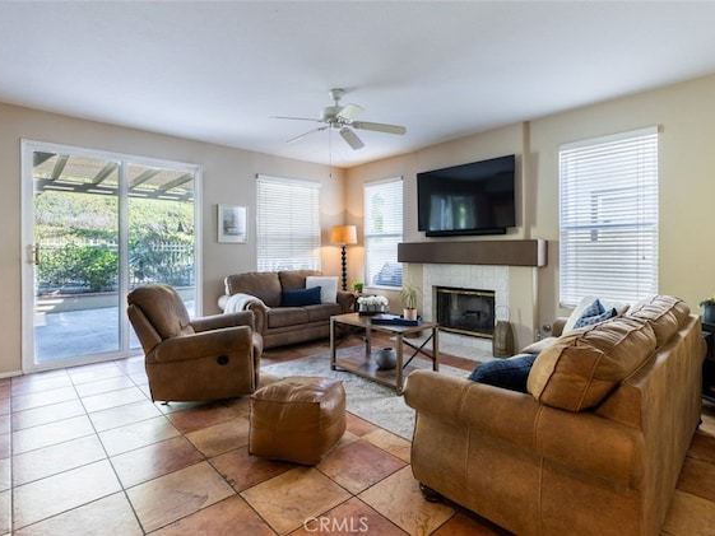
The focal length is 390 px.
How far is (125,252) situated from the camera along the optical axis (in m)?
4.59

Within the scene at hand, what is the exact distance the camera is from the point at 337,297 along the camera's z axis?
214 inches

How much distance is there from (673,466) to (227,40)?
353cm

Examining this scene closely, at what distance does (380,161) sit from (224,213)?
2.47 meters

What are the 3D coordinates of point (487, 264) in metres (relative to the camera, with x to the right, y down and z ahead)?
(1.55, -0.05, 4.55)

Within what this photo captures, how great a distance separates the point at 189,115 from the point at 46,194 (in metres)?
1.71

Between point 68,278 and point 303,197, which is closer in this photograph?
point 68,278

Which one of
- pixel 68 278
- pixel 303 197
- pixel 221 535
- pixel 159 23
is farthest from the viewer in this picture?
pixel 303 197

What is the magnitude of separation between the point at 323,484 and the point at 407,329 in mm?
1555

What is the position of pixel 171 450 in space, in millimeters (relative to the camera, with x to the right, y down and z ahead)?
(-1135, 1115, 2400)

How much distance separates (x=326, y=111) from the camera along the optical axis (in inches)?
131

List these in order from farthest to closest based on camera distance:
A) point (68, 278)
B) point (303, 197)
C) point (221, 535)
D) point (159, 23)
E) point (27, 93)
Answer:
point (303, 197) → point (68, 278) → point (27, 93) → point (159, 23) → point (221, 535)

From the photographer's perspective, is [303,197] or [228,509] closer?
[228,509]

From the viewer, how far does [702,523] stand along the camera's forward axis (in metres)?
1.66

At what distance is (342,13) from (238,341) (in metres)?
2.38

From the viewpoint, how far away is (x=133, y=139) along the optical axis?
4.60 m

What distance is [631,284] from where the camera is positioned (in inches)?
142

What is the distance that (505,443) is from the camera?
152 centimetres

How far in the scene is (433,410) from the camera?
1706 mm

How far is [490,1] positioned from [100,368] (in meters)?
4.77

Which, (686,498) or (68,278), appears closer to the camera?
(686,498)

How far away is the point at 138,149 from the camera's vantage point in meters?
4.63

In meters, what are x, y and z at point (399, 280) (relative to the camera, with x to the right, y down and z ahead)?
(0.65, 0.19, 5.89)
